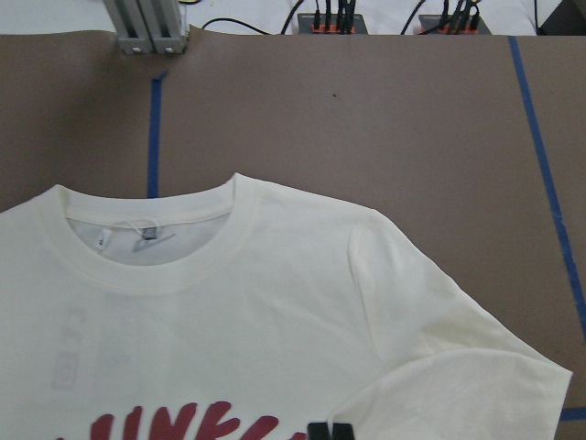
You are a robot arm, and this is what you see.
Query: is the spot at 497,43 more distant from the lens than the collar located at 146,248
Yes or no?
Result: yes
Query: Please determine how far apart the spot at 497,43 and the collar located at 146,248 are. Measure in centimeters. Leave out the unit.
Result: 44.4
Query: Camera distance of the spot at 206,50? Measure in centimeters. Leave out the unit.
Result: 45.5
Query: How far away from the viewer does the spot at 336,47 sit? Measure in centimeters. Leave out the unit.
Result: 46.8
